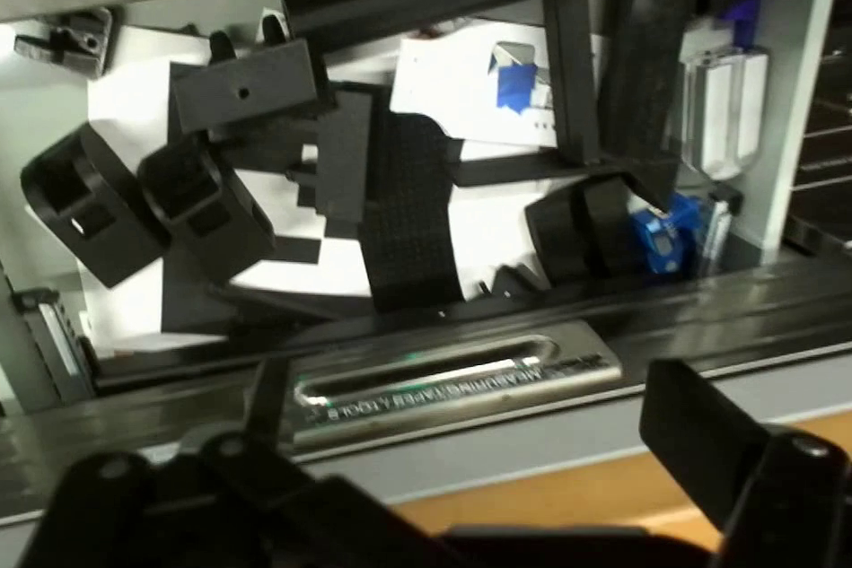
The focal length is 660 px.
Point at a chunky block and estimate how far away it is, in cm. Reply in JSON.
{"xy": [114, 238], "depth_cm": 37.9}
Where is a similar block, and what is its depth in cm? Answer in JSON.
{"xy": [229, 231], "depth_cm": 38.8}
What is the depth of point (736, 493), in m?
0.123
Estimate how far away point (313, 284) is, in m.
0.462
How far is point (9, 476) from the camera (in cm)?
34.7
